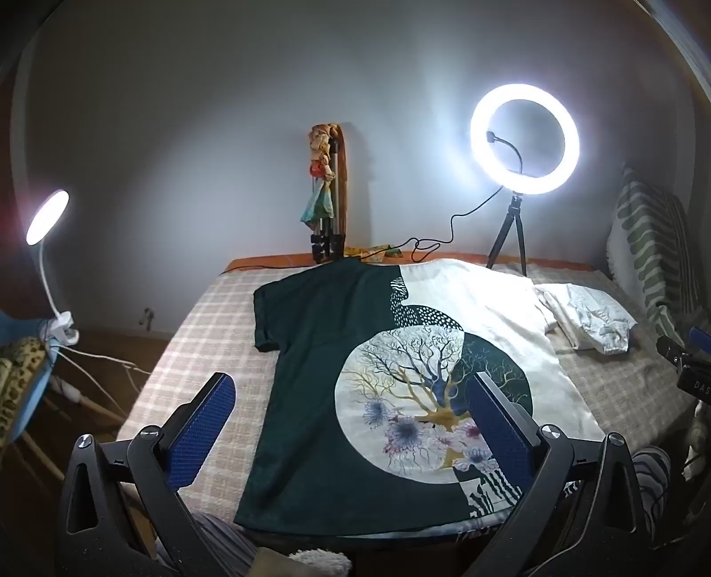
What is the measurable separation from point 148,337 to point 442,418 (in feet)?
3.64

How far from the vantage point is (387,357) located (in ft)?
1.29

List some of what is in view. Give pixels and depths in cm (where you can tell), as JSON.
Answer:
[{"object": "bed", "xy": [205, 320], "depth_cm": 48.7}, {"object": "T-shirt", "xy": [320, 355], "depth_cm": 40.0}, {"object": "clip lamp", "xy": [47, 218]}]

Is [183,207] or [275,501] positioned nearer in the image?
[275,501]

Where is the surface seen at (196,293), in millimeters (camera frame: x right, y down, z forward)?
(-498, -11, 781)

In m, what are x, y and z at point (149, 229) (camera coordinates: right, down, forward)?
(-0.614, -0.204, 0.655)

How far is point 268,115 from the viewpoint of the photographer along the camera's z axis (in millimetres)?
506

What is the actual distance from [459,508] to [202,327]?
0.50 meters

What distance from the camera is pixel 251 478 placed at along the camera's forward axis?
0.24 meters

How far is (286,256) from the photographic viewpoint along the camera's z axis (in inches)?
27.34

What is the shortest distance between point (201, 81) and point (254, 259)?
0.51 m

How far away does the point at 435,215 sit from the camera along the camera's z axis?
0.64 m

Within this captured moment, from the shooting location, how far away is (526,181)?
1.598 feet

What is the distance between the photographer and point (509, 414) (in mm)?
74

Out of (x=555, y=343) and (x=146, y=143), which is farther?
(x=146, y=143)

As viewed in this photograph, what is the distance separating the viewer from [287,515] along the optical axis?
20.9cm

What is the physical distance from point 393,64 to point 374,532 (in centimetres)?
78.3
